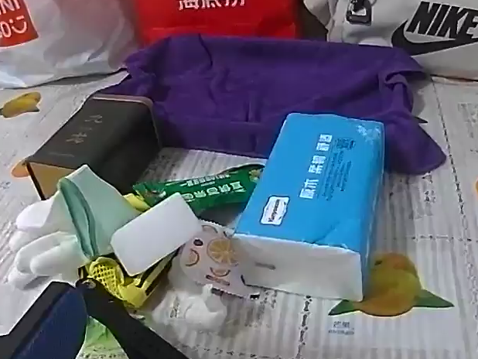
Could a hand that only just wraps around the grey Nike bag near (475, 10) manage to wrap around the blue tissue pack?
yes
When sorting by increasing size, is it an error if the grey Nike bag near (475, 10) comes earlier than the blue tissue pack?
yes
